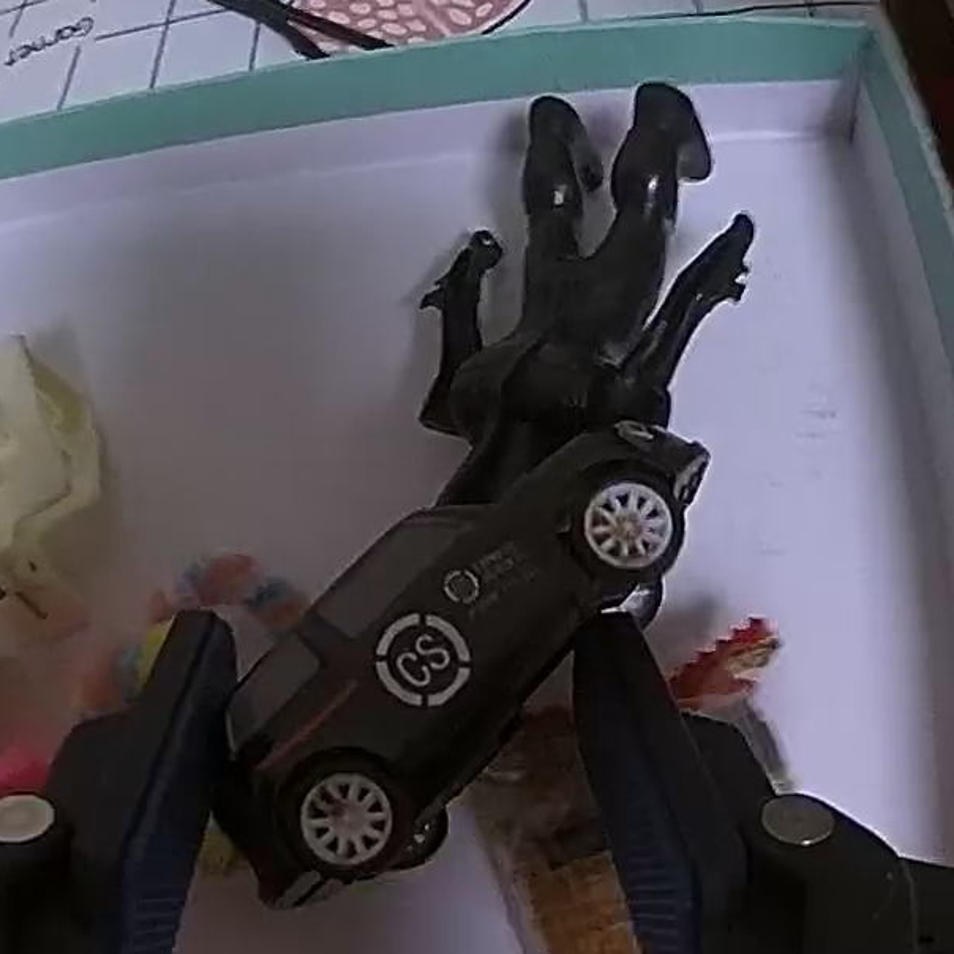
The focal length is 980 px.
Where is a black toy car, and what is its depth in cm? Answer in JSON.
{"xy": [405, 675], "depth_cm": 10.1}
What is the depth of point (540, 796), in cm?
12.3
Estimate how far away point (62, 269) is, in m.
0.22
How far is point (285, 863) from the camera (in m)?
0.10
